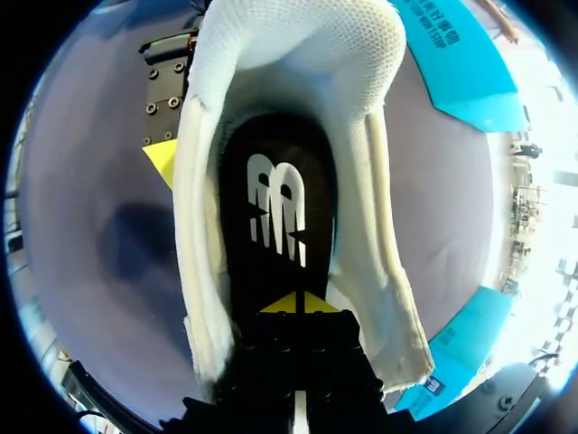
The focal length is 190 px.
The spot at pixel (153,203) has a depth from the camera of 4 inches.
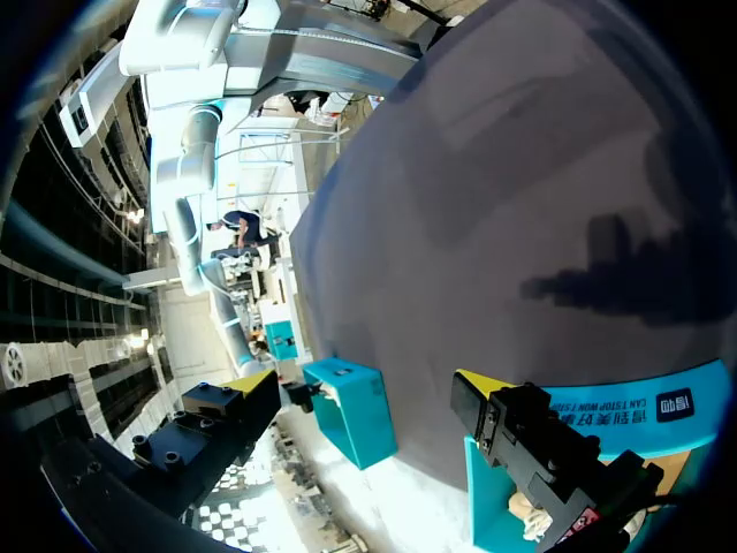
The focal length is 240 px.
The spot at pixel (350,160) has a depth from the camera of 25 inches.
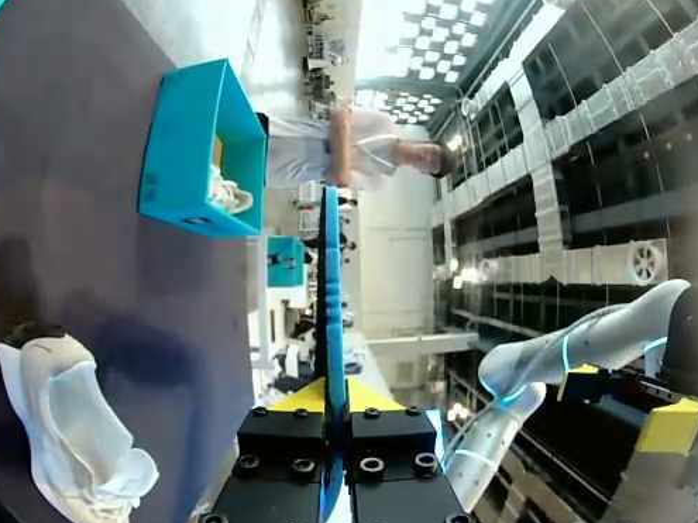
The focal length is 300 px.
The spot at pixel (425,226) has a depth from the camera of 293 inches.
